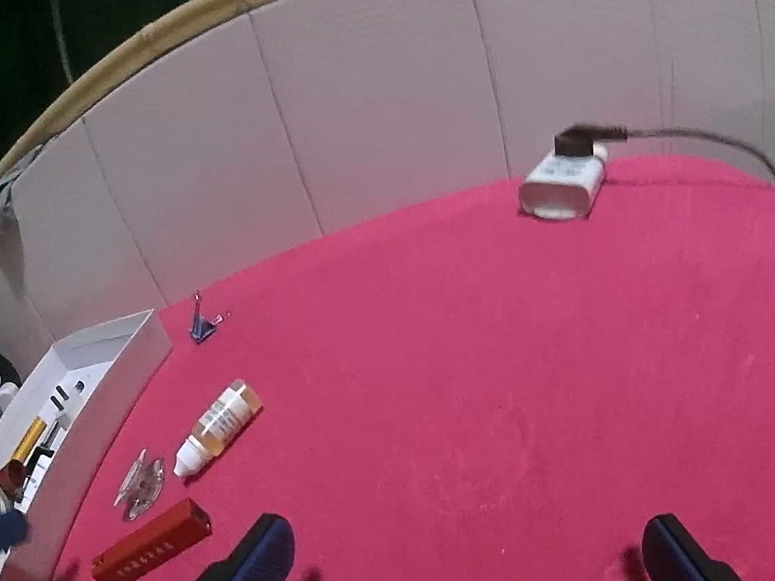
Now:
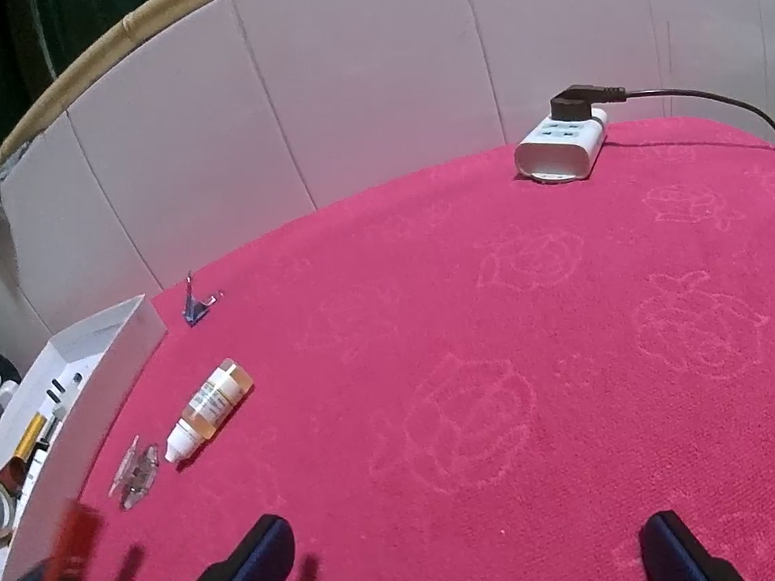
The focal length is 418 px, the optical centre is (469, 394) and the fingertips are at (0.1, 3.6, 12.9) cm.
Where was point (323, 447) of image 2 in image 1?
[330, 470]
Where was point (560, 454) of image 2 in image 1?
[556, 484]
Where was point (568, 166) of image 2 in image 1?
[569, 204]
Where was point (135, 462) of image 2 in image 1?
[142, 475]
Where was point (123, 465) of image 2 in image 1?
[129, 477]
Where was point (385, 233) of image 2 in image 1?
[391, 263]
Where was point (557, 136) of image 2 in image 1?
[560, 175]
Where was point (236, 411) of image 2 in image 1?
[244, 431]
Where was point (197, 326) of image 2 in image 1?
[203, 344]
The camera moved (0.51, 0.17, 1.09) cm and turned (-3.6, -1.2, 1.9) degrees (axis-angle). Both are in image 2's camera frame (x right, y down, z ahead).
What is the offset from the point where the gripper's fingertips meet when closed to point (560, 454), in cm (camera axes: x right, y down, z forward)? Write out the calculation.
In image 1: (556, 484)
Lens distortion: small
Without the rotation = (556, 484) rotated by (3.6, 1.2, -1.9) degrees = (567, 454)
Shift in x = 567 - 560 = 7 px, too small to triangulate
Depth: about 13.6 cm
Right of the camera = (x - centre x) * depth / focal length = (560 - 469) * 13.6 / 418 = 3.0 cm
Down from the camera = (y - centre y) * depth / focal length = (454 - 394) * 13.6 / 418 = 2.0 cm
From the fingertips = (right, down, depth) - fingertips = (3.0, 2.0, 13.6) - (0.1, 3.6, 12.9) = (2.9, -1.6, 0.7) cm
If I closed now, would that point be between the fingertips? maybe
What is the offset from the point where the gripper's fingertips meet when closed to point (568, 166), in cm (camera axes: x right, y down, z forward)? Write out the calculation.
In image 1: (569, 204)
Lens distortion: too large to triangulate
Depth: about 26.0 cm
Right of the camera: about 7.1 cm
Down from the camera: about -16.3 cm
From the fingertips = (right, down, depth) - fingertips = (7.1, -16.3, 26.0) - (0.1, 3.6, 12.9) = (7.0, -19.9, 13.1) cm
If I closed now, would that point be between the fingertips? no
